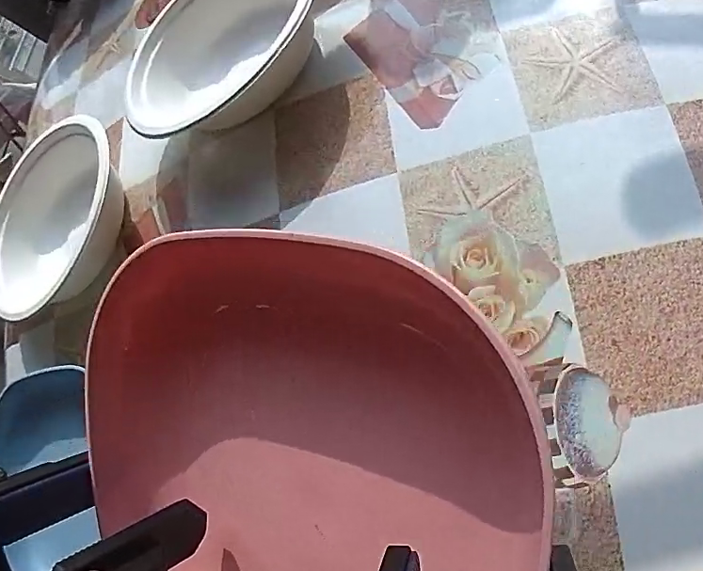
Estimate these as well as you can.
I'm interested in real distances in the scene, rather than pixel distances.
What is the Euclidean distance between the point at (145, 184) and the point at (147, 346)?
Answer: about 208 mm
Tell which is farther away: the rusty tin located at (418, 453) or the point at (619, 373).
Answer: I can't find the rusty tin in this picture.
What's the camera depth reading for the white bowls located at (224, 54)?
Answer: about 345 mm
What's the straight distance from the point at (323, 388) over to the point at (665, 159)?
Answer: about 170 mm
